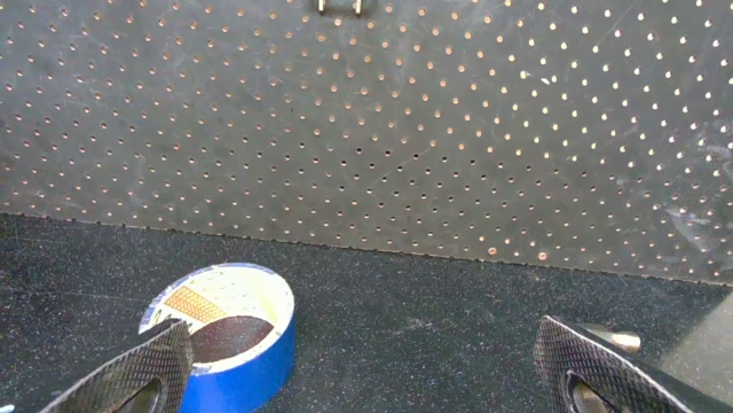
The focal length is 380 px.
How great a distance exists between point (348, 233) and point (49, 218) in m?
0.307

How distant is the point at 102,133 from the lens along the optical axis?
0.340 m

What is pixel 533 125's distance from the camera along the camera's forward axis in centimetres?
32.3

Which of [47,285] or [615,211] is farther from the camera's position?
[615,211]

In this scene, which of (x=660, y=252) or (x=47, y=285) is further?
(x=660, y=252)

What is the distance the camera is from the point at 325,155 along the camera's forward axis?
13.39 inches

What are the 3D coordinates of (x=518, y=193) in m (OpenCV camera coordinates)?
(0.143, -0.016, 0.348)

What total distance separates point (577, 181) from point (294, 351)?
28.6 cm

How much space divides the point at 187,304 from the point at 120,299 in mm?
82

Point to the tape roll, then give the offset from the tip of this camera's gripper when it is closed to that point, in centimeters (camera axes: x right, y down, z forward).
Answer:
(220, 333), offset (-10.7, 6.1, 17.8)

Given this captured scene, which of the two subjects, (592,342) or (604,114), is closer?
(592,342)

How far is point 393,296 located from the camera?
1.071ft

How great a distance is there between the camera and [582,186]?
1.126 ft

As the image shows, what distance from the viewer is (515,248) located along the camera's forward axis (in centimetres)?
37.2

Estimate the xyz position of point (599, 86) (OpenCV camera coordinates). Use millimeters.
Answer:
(194, -102, 308)

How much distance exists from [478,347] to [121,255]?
0.322 metres

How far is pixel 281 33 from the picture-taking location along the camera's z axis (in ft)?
0.984

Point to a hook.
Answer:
(359,6)

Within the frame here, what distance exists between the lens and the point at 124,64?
1.030ft
